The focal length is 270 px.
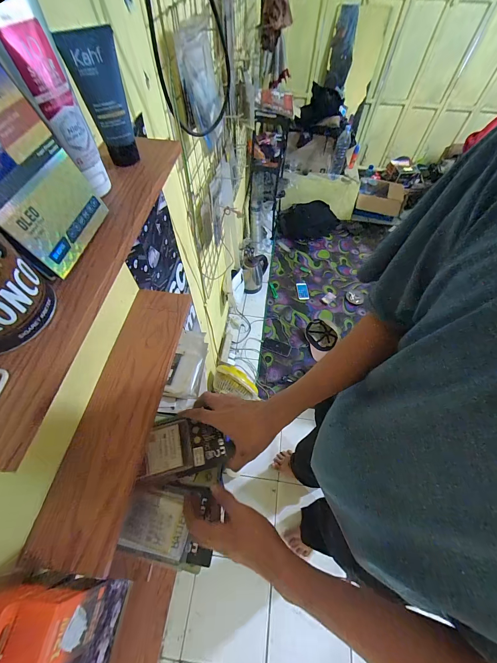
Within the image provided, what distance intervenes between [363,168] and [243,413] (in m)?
2.643

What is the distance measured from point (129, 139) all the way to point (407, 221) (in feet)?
7.936

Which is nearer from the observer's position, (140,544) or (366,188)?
(140,544)

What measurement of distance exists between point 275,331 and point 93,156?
57.33 inches

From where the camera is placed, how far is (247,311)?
5.705 feet

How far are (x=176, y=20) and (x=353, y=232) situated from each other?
197.4 centimetres

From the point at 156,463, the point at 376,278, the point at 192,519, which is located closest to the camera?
the point at 192,519

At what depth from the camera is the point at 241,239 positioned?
181.1cm

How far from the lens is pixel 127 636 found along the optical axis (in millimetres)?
597

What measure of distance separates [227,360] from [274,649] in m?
1.150

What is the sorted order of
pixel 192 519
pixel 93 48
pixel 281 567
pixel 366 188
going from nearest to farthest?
pixel 93 48 → pixel 281 567 → pixel 192 519 → pixel 366 188

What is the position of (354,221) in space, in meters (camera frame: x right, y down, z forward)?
(0.871, -0.907, 2.216)

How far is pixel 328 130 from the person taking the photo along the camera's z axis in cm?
189.7

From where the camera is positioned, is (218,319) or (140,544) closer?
(140,544)

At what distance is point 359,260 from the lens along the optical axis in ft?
6.654

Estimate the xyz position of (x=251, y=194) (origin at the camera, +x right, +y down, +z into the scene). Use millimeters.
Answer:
(18, -966, 1891)

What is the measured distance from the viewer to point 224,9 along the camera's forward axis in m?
0.691

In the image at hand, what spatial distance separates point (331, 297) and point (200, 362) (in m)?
1.385

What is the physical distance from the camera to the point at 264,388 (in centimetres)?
145.1

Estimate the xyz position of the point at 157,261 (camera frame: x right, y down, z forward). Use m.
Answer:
(-0.191, -0.147, 0.562)

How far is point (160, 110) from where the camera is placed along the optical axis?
49.6 cm

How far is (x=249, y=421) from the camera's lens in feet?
1.345

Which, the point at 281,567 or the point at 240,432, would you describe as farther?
the point at 240,432
